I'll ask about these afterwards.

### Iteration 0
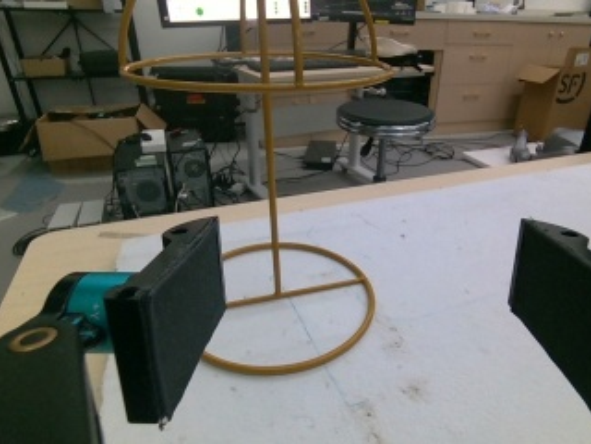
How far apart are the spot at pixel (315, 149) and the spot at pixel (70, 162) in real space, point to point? About 1.45m.

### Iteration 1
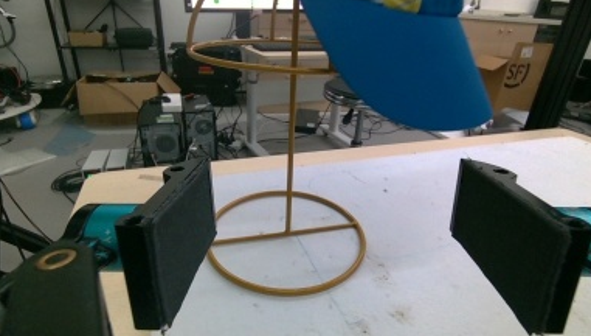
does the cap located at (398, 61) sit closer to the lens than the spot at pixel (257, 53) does Yes.
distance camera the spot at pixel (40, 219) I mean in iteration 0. About 1.97m.
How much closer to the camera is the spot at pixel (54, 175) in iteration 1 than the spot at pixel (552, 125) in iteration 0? 1.05m.
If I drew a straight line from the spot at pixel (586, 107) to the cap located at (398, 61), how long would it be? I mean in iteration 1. About 4.19m.
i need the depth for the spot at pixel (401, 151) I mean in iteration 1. About 0.57m.
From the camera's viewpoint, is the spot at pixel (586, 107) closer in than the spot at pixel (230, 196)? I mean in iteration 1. No.
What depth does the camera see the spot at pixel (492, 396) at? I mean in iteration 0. About 0.24m.
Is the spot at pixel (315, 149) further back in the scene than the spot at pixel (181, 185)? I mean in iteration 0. Yes.
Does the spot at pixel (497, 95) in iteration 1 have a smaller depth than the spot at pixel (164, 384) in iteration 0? No.
